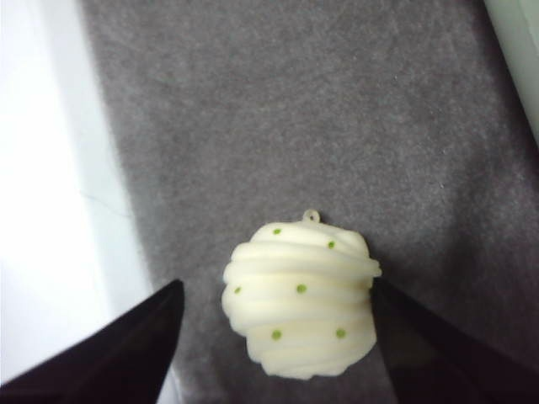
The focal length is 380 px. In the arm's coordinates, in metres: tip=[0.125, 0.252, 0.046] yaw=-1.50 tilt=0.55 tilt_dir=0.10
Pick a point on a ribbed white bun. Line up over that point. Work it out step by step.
Ribbed white bun: pixel (299, 298)
Where the gripper would land: (279, 291)
Gap right in the picture ≈ 0.007 m
Gap up in the picture ≈ -0.001 m
Picture right, in the arm's axes = (cos(yaw), sin(yaw)) = (cos(-1.50), sin(-1.50)) = (0.071, -0.997)
Picture up, in the arm's axes = (-sin(yaw), cos(yaw)) = (0.997, 0.071)
Move = gap right · picture right + gap up · picture up = 0.007 · (0.071, -0.997) + (-0.001) · (0.997, 0.071) = (-0.001, -0.007) m
Goal = tip + move = (0.125, 0.252) + (-0.001, -0.007) = (0.124, 0.245) m
Length of the move = √((-0.001)² + (-0.007)²) = 0.007 m
Lined up already (within 0.02 m)? 0.007 < 0.02, so yes
